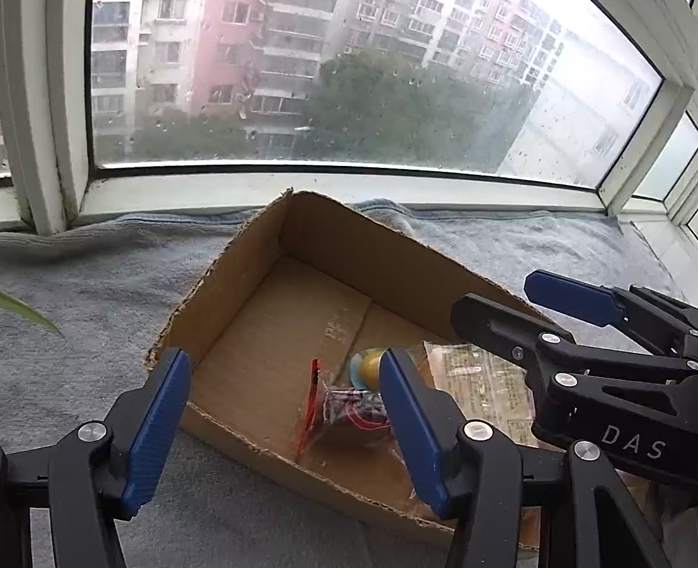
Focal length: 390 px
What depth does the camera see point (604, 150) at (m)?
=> approximately 0.576 m
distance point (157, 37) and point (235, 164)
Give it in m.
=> approximately 0.133 m
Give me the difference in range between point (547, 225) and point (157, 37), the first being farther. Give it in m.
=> approximately 0.308 m
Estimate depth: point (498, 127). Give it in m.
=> approximately 0.422 m
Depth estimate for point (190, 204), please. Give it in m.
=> approximately 0.288 m
